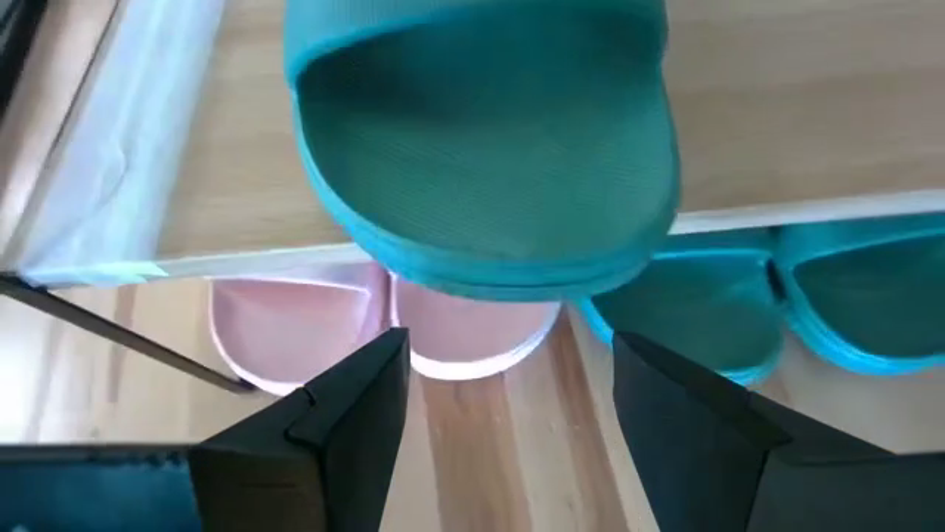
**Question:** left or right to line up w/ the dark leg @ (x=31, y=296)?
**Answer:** left

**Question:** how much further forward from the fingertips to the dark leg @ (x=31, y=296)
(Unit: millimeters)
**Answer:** 37 millimeters

